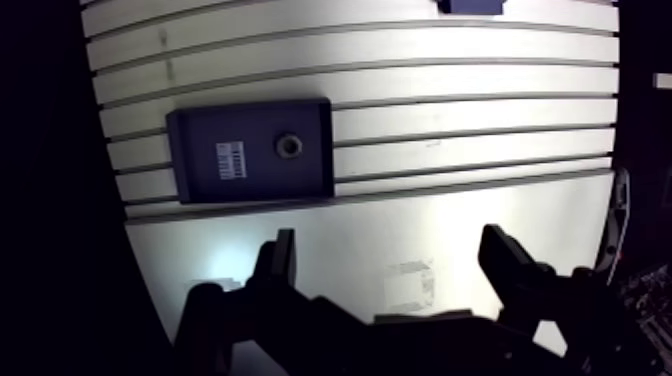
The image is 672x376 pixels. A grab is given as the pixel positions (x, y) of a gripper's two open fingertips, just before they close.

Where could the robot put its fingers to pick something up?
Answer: [[247, 95], [249, 118]]

